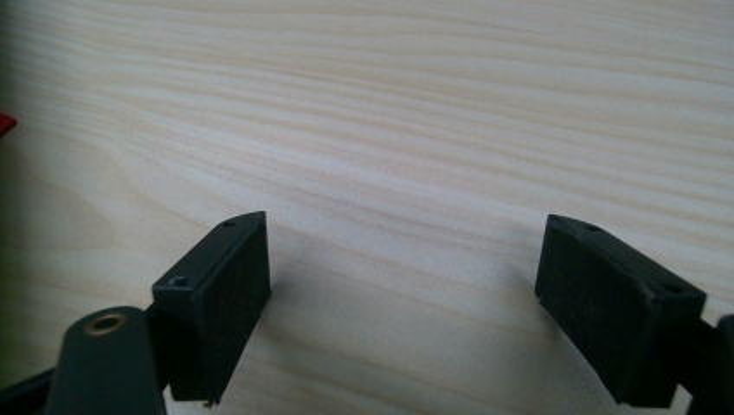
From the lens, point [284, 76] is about 146 mm away.
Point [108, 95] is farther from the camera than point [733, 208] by 24 mm.
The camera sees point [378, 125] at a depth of 134 mm.
